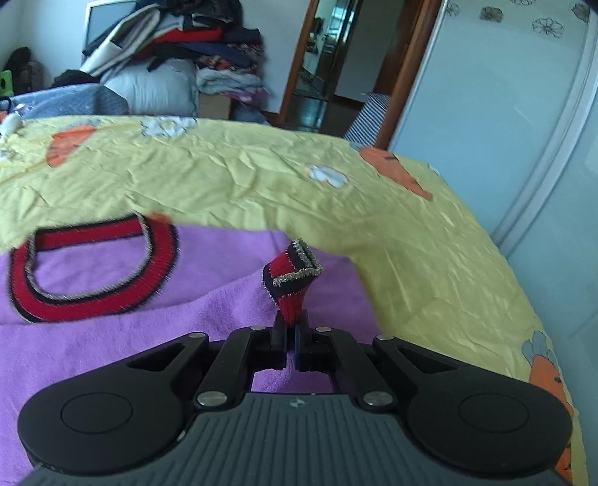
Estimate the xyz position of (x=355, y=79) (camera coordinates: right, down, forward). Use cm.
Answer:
(78.1, -224.9, 337.9)

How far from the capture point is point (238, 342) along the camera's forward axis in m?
0.088

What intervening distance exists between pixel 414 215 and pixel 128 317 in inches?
14.68

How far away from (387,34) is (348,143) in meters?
3.622

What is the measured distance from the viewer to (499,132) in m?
0.638

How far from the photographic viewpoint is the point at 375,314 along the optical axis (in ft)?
0.782

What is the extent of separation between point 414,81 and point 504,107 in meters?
0.560

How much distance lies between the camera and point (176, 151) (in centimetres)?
37.3

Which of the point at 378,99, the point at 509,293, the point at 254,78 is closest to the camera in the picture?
the point at 509,293

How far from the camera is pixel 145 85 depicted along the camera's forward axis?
130.8 centimetres

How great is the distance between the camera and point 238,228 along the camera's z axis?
0.919ft

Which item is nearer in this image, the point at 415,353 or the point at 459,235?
the point at 415,353

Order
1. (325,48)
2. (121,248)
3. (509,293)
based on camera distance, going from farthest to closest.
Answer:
(325,48) → (509,293) → (121,248)

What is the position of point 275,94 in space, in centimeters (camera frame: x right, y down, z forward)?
(-18.6, -118.5, 203.3)

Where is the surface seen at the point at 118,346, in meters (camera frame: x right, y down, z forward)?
(-0.126, 0.072, 0.158)

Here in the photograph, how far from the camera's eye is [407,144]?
1.143 metres

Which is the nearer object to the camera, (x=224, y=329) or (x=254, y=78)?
(x=224, y=329)

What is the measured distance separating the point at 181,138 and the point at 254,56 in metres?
1.645

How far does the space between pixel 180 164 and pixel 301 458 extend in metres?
0.379

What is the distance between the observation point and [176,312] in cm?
19.3

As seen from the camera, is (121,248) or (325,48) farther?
(325,48)

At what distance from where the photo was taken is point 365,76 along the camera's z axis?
332.3cm

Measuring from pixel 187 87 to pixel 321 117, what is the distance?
7.296 feet
